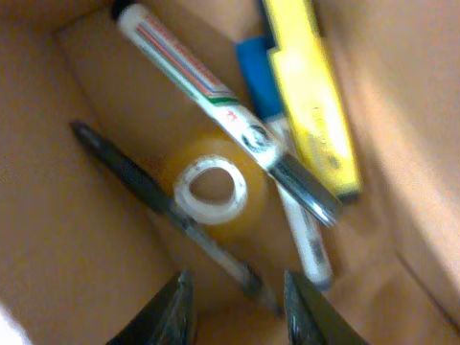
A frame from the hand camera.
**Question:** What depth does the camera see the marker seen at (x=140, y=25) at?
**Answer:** ~14.4 cm.

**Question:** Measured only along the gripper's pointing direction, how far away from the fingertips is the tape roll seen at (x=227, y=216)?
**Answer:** ~7.8 cm.

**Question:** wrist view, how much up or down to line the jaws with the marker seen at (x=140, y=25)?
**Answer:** 7.3 cm up.

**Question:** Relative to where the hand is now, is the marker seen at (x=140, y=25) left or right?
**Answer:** Left.

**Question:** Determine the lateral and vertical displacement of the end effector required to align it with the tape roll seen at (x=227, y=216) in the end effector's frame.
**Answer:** 0.8 cm left / 2.5 cm down.

